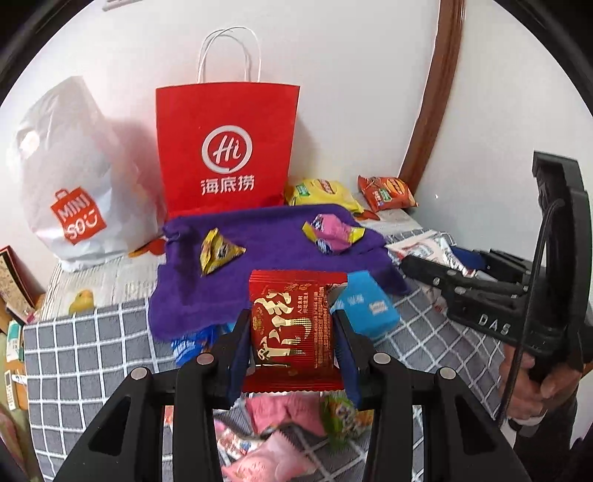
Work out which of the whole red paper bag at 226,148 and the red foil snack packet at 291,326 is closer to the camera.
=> red foil snack packet
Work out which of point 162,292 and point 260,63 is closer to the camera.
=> point 162,292
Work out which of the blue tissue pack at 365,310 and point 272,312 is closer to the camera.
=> point 272,312
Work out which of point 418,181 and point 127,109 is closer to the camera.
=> point 127,109
